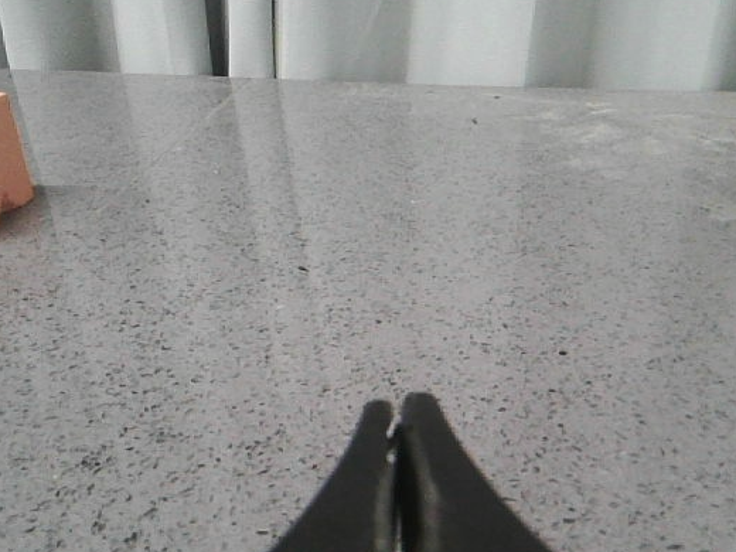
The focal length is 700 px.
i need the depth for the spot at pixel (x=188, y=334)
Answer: That's 0.283 metres.
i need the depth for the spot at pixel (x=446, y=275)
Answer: That's 0.324 metres.
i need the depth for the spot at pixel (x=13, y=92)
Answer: That's 0.602 metres.
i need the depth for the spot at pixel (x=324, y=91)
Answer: That's 0.610 metres.
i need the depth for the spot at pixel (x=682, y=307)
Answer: That's 0.297 metres.
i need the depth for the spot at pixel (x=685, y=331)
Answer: That's 0.281 metres.
